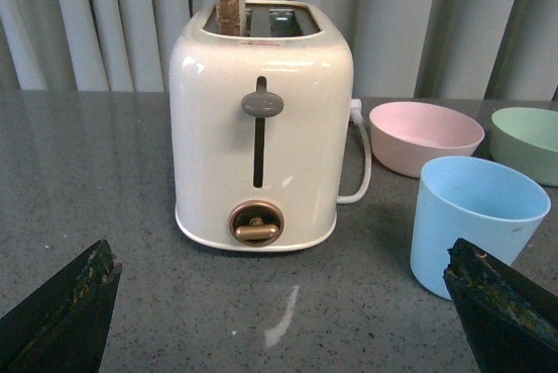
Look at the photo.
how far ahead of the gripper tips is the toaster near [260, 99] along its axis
~13.7 cm
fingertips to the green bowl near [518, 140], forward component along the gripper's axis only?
~28.5 cm
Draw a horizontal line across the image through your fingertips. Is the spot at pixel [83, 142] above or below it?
above
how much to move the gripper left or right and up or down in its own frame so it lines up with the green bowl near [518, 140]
right: 27.7 cm, then down: 11.6 cm
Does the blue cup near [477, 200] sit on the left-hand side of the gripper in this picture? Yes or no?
no
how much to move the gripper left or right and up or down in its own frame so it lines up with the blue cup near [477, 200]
right: 16.7 cm, then down: 10.4 cm
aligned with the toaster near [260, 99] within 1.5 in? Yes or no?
yes
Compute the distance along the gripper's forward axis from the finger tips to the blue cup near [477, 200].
~16.3 cm
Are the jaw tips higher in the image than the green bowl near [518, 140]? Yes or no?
no
